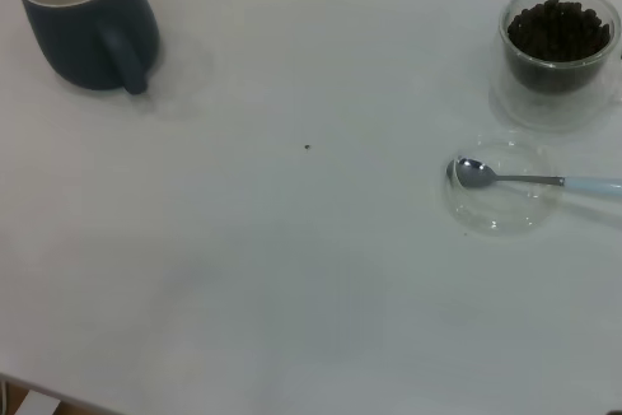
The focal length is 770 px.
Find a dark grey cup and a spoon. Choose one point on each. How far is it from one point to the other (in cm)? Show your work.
Dark grey cup: pixel (92, 18), depth ~ 57.5 cm
Spoon: pixel (476, 176), depth ~ 57.9 cm
Gap in the image plane ~ 30.6 cm
Depth gap = 57.9 - 57.5 = 0.4 cm
Distance = sqrt(gap in the image plane**2 + depth gap**2) = sqrt(30.6**2 + 0.4**2) = 30.6 cm
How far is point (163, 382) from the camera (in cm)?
50.2
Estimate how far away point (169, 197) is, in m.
0.579
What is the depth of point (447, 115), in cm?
61.1
